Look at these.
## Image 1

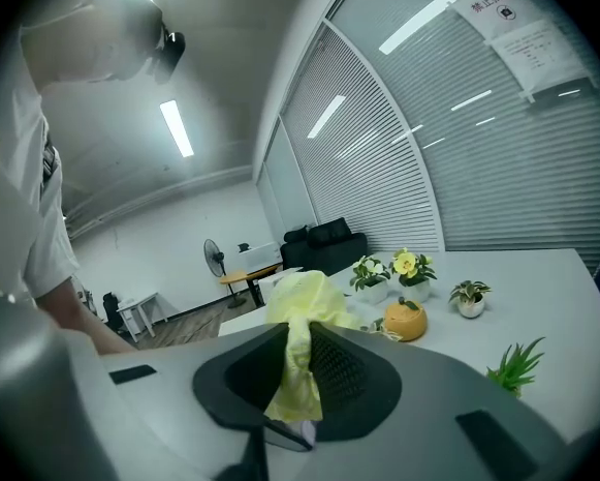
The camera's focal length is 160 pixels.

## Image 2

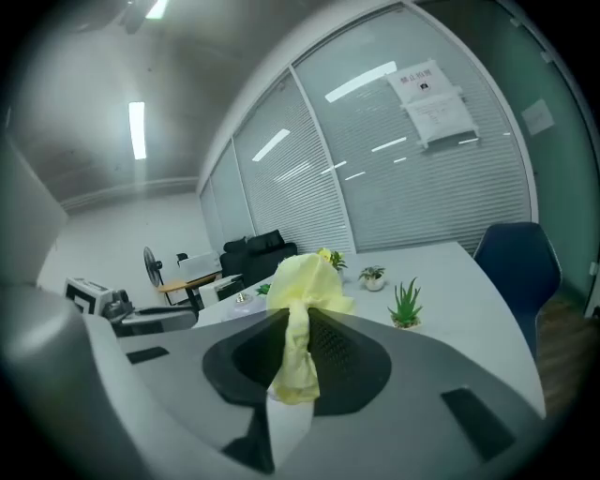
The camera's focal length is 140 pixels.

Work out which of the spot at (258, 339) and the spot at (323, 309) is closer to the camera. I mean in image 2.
the spot at (258, 339)

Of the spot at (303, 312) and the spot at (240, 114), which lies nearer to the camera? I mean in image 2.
That's the spot at (303, 312).

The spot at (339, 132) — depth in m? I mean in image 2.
Estimated at 0.76 metres.

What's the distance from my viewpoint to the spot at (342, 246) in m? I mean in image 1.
Roughly 1.08 metres from the viewpoint.

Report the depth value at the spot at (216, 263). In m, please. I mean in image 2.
1.60 metres or so.

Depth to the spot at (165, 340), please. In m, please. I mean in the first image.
That's 1.87 metres.

